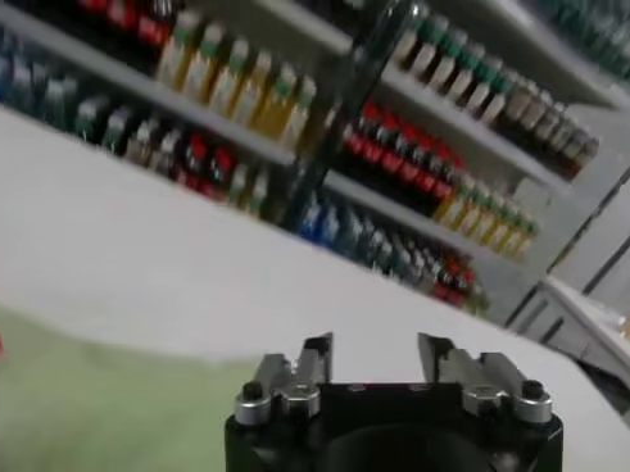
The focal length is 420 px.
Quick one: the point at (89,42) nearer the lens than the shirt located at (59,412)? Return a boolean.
False

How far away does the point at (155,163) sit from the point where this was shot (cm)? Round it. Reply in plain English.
It's about 125 centimetres away.

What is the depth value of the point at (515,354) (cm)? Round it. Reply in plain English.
68 centimetres or so.

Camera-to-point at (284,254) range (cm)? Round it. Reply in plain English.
The depth is 56 centimetres.

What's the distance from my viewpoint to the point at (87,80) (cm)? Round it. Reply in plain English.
The depth is 132 centimetres.

